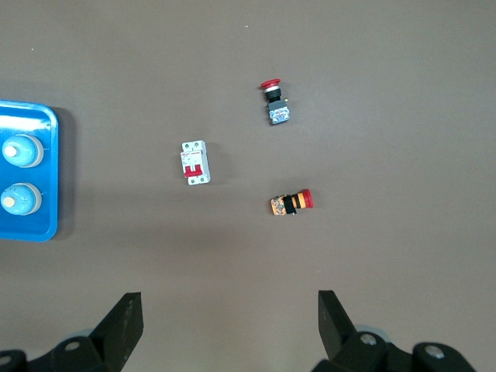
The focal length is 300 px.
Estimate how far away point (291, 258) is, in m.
0.61
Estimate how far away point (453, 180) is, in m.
0.58
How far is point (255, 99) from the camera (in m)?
0.57
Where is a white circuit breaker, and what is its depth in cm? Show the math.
Pixel: (195, 170)
Endpoints: (192, 142), (198, 183)
Apparent size = sqrt((198 - 192)**2 + (183 - 142)**2) = 41 px
Real size ~ 7.5 cm
Distance = focal length * real size / apparent size = 300 * 7.5 / 41 = 54.9 cm
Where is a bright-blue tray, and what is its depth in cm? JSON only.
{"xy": [21, 118], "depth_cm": 57.6}
